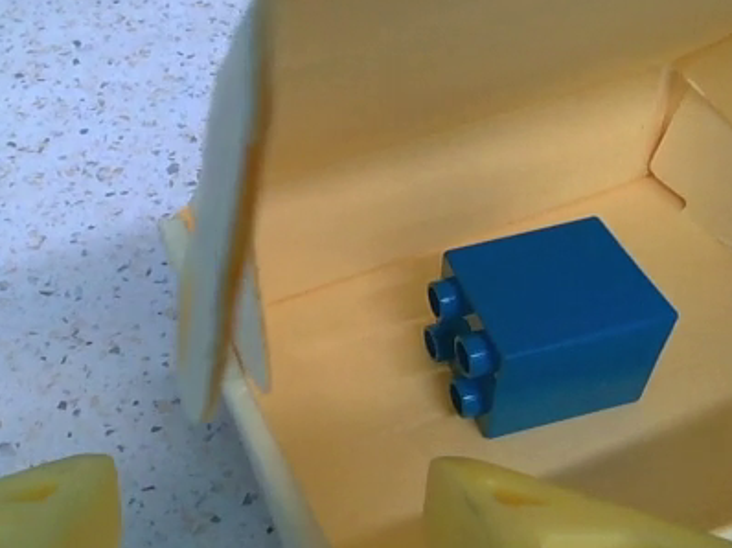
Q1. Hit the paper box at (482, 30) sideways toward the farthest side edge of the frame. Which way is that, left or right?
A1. left

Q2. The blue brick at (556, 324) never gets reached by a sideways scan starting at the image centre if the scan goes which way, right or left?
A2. left

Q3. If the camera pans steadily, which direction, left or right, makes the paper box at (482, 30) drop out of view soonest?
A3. left

